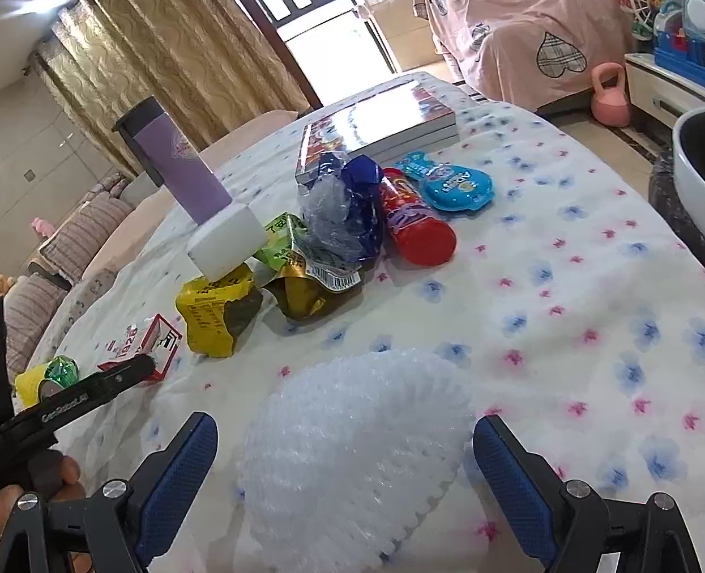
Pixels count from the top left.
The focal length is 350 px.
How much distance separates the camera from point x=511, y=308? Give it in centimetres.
about 14.9 centimetres
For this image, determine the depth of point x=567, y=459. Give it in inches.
about 3.7 inches
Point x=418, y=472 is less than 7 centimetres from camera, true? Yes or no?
no
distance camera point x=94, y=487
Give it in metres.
about 0.191 metres
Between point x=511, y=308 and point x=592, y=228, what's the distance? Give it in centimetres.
about 7.1 centimetres
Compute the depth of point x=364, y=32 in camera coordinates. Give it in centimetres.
about 278.7 centimetres
